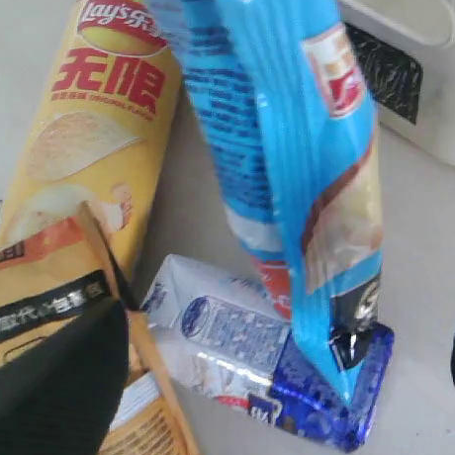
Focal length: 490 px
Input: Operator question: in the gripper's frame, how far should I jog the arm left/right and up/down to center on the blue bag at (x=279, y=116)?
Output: You'd move 0.003 metres left and 0.051 metres up.
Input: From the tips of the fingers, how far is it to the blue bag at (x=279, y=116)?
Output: Something like 0.053 metres.
